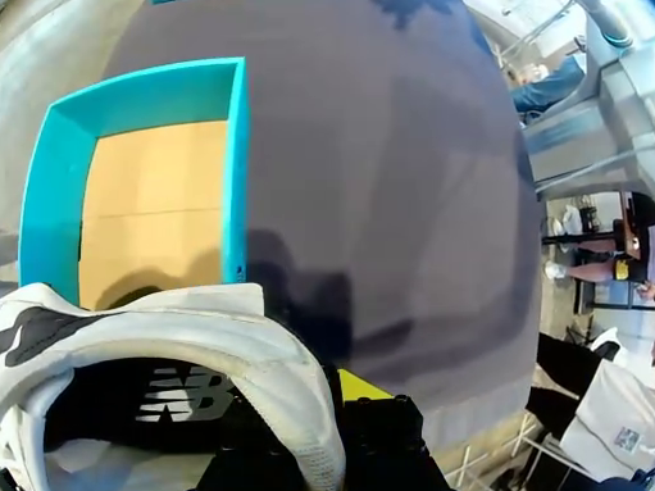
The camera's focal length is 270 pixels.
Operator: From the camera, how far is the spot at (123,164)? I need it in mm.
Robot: 325mm
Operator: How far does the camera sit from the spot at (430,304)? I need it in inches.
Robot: 16.4in
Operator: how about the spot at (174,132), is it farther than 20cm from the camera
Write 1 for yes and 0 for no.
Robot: 1
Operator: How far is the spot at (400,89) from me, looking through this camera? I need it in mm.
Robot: 448mm
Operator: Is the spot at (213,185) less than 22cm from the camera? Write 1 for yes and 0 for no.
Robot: 0
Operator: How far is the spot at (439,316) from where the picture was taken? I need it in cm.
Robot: 42.0cm
